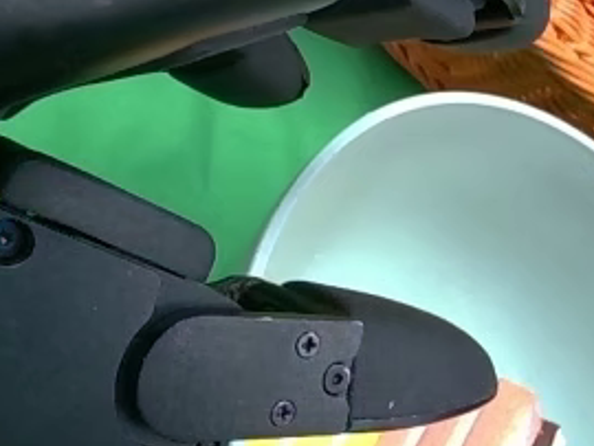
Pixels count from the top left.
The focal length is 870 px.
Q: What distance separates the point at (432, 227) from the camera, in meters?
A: around 0.306 meters
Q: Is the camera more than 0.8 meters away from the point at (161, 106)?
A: no
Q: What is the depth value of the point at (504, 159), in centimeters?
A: around 28.3 centimeters
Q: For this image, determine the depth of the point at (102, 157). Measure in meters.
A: around 0.292 meters
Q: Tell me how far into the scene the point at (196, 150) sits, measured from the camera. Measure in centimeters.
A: around 31.1 centimeters
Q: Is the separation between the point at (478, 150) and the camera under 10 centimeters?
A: no
